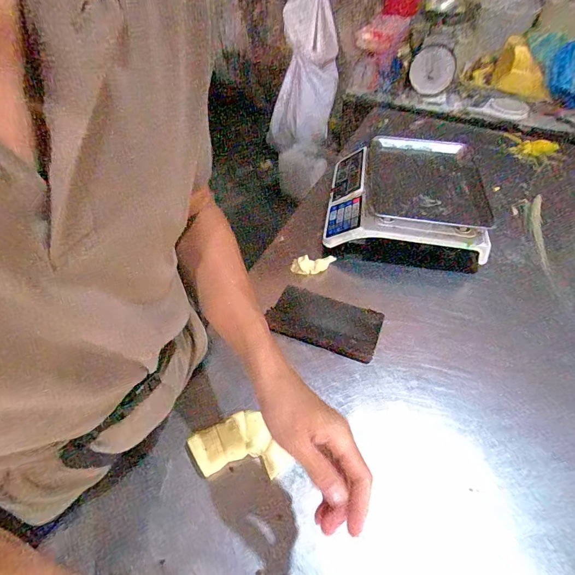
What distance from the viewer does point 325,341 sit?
2.078 ft

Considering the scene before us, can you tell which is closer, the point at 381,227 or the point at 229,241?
the point at 229,241

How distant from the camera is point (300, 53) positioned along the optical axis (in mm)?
2109

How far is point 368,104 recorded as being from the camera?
141.3cm

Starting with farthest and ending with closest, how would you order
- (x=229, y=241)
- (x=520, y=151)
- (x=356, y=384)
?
(x=520, y=151), (x=356, y=384), (x=229, y=241)

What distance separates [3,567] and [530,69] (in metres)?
1.941

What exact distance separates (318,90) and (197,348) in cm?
202.8

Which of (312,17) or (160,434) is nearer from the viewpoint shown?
(160,434)

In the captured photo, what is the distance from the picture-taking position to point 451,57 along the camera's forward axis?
1.426 m

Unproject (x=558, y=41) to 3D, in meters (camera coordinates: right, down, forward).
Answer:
(1.082, -0.981, 1.411)

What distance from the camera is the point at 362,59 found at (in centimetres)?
158.6

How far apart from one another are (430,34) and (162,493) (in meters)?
1.818

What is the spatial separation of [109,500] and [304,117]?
213.0cm

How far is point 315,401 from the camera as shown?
1.108 ft

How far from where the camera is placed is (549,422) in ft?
1.723

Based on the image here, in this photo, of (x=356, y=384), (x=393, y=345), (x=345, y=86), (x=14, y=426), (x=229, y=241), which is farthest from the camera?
(x=345, y=86)

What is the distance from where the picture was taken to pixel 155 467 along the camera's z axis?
1.613ft

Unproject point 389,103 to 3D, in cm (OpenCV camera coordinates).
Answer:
(38.2, -69.0, 132.8)

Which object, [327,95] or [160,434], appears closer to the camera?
[160,434]

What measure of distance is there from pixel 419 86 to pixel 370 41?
33.6cm

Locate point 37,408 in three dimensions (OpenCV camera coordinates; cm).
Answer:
(-16.7, 8.1, 23.7)

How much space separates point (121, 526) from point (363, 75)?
1742 mm

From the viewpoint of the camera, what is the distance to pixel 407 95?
1450 millimetres
